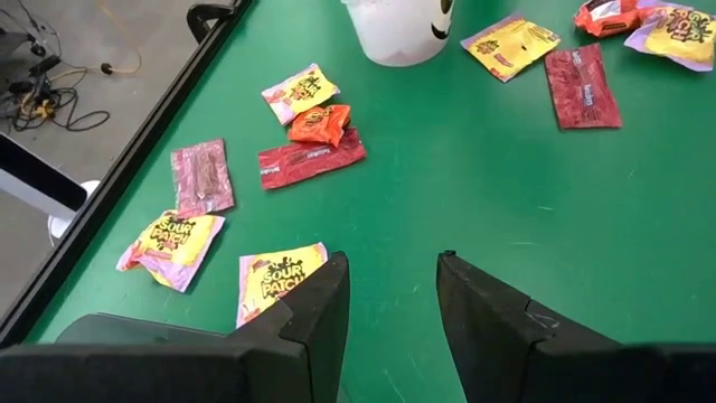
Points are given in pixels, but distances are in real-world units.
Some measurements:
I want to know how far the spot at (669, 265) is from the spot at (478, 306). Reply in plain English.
Taking depth into account, the spot at (669, 265) and the spot at (478, 306) are 0.28 meters apart.
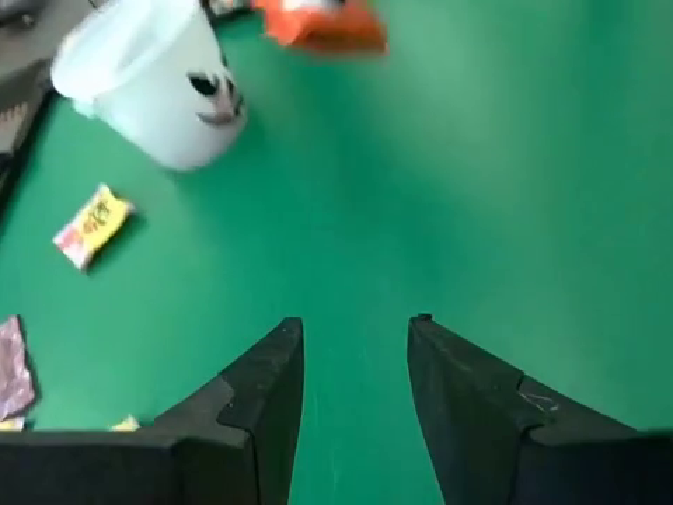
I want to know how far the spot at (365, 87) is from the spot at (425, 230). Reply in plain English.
Taking depth into account, the spot at (365, 87) and the spot at (425, 230) are 0.17 meters apart.
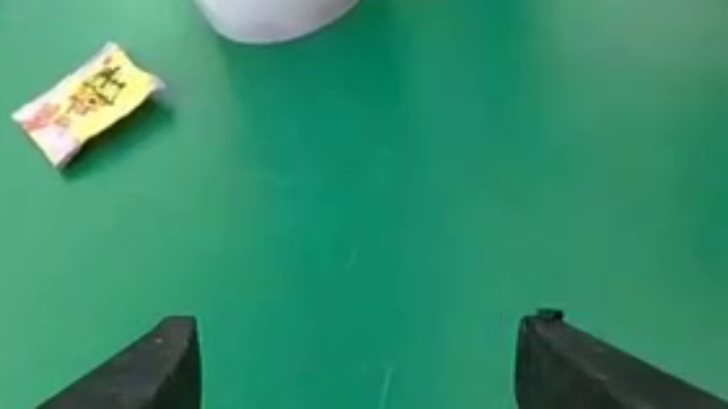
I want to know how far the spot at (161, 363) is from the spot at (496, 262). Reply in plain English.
Taking depth into account, the spot at (161, 363) and the spot at (496, 262) are 0.28 meters apart.
